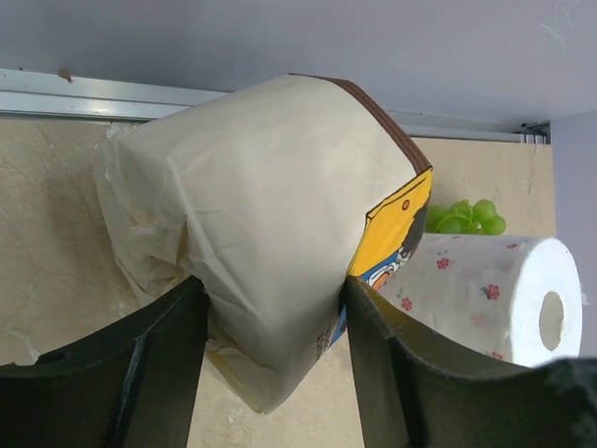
which of the point at (x=44, y=281) and the cream-wrapped roll at (x=263, y=191) does the camera see from farther away
Tell me briefly.
Answer:
It would be the point at (x=44, y=281).
Which one is more distant from the lens: the point at (x=267, y=290) or the point at (x=535, y=227)? Tell me briefly.
Answer:
The point at (x=535, y=227) is deeper.
Need the farther of the point at (x=291, y=87) and the point at (x=325, y=236) from the camera. Tell me briefly.
Answer:
Looks like the point at (x=291, y=87).
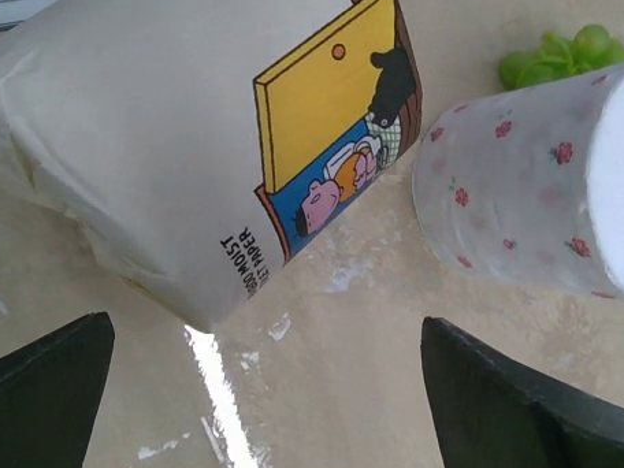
which of the label at (x=333, y=147) and the tabletop at (x=312, y=459) does the camera see from farther away
Tell me briefly.
Answer:
It would be the tabletop.
Which one is more distant from the lens: the point at (x=236, y=390) or the point at (x=78, y=15)? Tell me briefly.
Answer:
The point at (x=236, y=390) is deeper.
Need the farther of the cream-wrapped roll at (x=163, y=118) and the point at (x=6, y=390) from the camera. Tell me briefly.
Answer:
Looks like the cream-wrapped roll at (x=163, y=118).
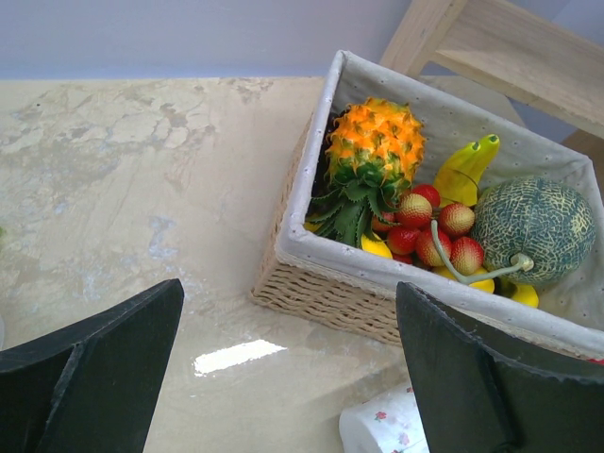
which of the wicker basket at (x=311, y=283) and the point at (x=459, y=349) does the camera see from farther away
Tell me briefly.
Answer:
It would be the wicker basket at (x=311, y=283).
Which one is more distant from the lens: the point at (x=133, y=413) or the melon at (x=533, y=226)? Tell me briefly.
Answer:
The melon at (x=533, y=226) is deeper.
Need the farther of the pineapple at (x=375, y=142) and the point at (x=359, y=332) from the camera. Tell me briefly.
Answer:
Looks like the point at (x=359, y=332).
